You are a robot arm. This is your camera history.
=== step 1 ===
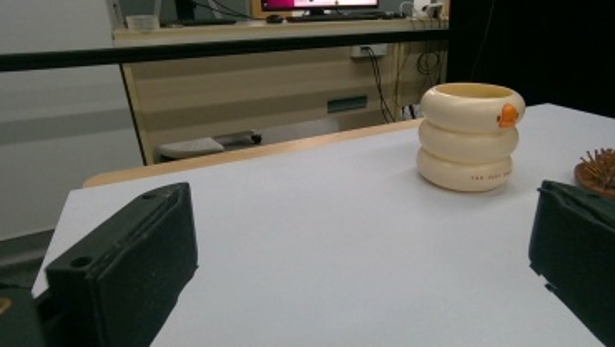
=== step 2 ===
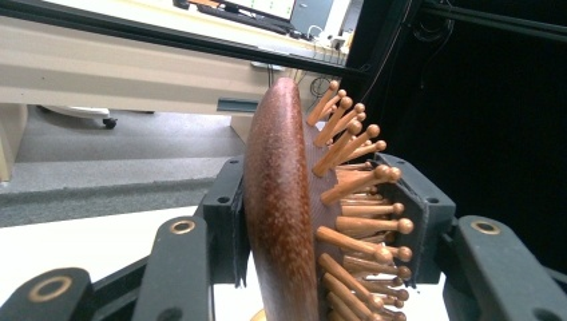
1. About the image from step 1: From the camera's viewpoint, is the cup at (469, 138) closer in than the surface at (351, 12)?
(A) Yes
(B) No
A
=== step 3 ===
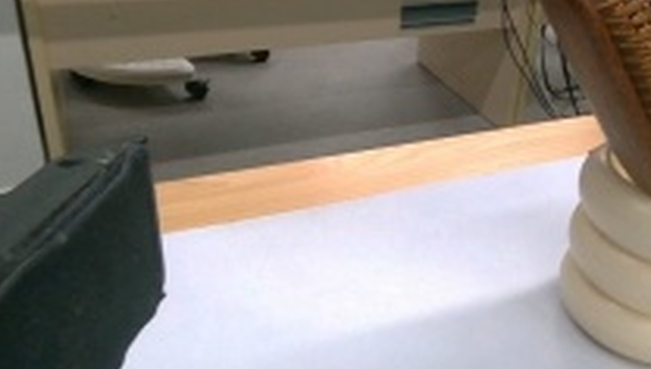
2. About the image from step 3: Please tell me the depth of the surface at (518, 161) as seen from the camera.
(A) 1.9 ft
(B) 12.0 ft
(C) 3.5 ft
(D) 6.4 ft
A
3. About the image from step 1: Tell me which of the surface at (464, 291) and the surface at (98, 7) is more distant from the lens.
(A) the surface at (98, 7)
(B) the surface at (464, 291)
A
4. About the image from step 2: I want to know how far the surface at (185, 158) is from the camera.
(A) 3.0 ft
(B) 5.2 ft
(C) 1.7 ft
B
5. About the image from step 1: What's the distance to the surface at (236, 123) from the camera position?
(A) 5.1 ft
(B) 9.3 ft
A
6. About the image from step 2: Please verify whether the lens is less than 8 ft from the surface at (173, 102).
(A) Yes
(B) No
A
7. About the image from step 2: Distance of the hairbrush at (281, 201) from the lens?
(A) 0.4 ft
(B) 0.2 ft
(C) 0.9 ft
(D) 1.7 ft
B
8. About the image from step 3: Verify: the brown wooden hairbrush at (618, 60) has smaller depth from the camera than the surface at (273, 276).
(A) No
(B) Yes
B
